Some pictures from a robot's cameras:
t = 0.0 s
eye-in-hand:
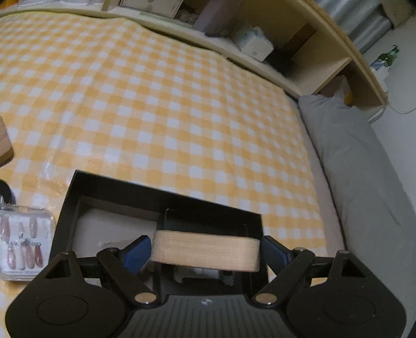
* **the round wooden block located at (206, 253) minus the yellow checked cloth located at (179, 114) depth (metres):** -0.193
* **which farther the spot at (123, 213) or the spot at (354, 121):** spot at (354, 121)
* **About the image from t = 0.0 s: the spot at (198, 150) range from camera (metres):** 0.305
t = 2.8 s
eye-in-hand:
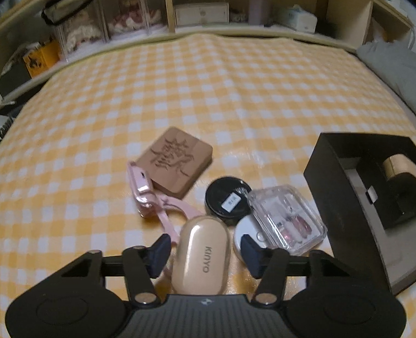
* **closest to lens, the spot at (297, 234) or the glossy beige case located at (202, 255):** glossy beige case located at (202, 255)
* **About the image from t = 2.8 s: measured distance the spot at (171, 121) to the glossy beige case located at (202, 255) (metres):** 0.200
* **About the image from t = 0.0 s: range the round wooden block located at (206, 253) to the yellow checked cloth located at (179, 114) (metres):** 0.246
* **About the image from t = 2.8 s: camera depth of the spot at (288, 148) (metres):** 0.256
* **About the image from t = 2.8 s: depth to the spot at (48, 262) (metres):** 0.153
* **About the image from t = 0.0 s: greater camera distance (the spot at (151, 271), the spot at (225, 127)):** spot at (225, 127)
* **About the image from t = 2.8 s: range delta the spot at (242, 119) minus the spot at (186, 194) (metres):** 0.069
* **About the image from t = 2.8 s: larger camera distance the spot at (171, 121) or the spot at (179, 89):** spot at (179, 89)
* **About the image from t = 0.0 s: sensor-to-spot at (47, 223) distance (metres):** 0.155
